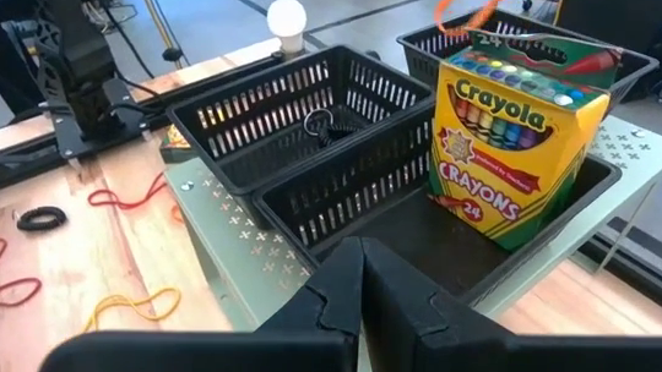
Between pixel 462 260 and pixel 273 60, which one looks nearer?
pixel 462 260

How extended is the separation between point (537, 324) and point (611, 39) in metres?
2.254

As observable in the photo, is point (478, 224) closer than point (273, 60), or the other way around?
point (478, 224)

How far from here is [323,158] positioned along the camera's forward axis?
0.223 meters

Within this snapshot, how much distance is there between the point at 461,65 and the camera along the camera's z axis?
0.652 feet

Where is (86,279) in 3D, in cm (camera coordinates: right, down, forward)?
(-26.5, 10.2, 42.3)

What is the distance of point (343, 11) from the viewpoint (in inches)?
130.16

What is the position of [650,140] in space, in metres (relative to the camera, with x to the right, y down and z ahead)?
(0.240, -0.035, 0.298)

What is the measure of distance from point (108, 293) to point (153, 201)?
134 mm

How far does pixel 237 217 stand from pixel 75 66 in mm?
390

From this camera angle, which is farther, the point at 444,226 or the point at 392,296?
the point at 444,226

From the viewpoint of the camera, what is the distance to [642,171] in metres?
0.273

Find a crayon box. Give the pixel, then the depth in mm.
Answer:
(515,133), 188 mm

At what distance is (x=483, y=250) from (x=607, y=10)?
2358 millimetres

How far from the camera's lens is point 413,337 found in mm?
61

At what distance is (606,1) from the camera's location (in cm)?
196.8

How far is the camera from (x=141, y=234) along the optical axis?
46.8cm

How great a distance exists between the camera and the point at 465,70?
19.6cm
